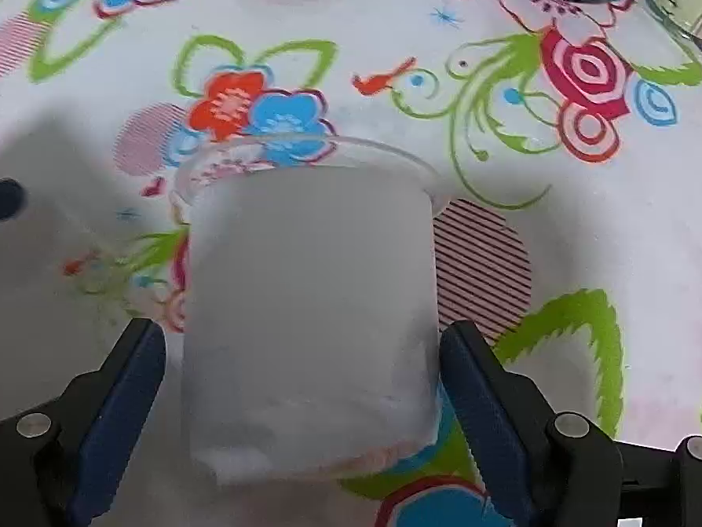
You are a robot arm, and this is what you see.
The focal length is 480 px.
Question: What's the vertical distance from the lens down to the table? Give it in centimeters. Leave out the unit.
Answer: 15.8

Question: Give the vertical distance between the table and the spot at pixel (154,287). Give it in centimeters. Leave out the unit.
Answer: 0.0

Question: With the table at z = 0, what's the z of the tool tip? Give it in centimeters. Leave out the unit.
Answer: 2.8

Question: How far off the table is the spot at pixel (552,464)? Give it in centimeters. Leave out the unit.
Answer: 7.5

